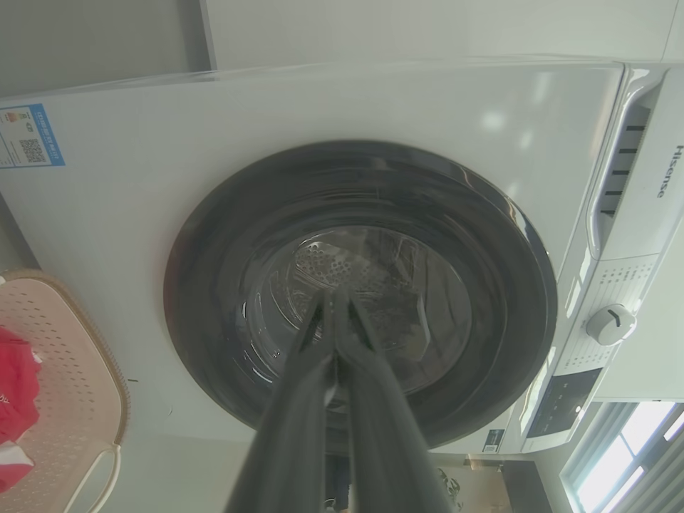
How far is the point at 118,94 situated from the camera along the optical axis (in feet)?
1.16

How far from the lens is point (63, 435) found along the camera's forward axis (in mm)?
455

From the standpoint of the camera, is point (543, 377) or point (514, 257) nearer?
point (514, 257)

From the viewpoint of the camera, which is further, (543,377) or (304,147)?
(543,377)

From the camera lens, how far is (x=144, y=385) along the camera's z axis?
575 mm

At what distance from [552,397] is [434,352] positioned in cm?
21.6

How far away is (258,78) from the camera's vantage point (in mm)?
335

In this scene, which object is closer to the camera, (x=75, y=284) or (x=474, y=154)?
(x=474, y=154)

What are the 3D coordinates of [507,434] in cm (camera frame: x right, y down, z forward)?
(27.6, 29.7, 55.8)

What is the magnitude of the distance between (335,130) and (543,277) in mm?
263

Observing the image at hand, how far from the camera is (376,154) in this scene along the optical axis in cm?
33.4

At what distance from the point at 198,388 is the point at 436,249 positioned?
0.45m

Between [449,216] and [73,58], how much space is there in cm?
64.0

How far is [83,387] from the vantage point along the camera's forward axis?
0.46m

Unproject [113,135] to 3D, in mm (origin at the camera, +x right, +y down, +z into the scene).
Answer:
(-242, -129, 371)

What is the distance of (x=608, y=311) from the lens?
438mm

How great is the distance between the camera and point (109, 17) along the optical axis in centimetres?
57.0

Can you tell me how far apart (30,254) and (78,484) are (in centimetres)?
31.5

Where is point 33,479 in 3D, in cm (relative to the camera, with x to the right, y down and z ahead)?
(-38.8, 27.9, 40.3)

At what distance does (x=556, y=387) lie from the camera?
0.51m

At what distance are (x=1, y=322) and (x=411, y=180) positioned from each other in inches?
20.01
